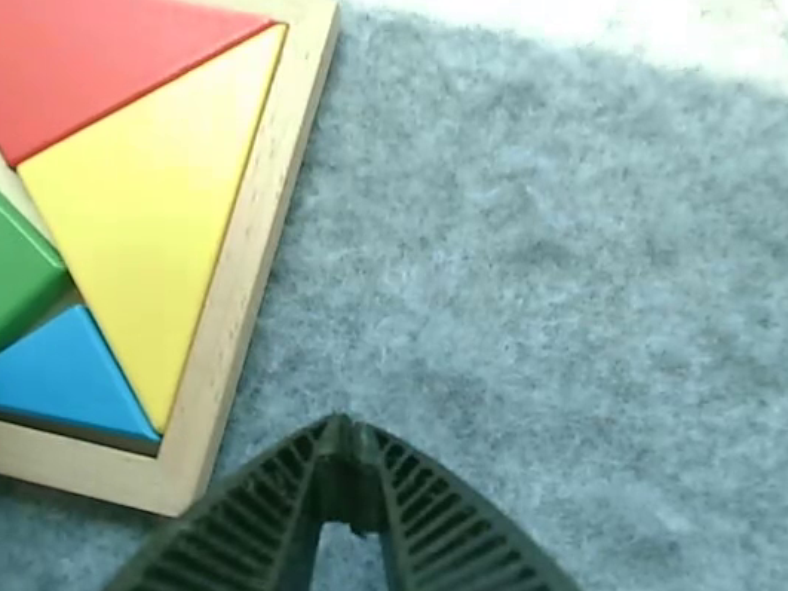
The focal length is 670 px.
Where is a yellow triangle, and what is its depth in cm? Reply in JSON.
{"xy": [135, 190], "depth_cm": 14.1}
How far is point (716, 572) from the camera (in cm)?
13.2
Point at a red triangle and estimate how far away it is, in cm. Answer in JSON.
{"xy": [54, 52], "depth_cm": 14.7}
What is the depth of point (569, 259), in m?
0.146
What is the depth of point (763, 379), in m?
0.140
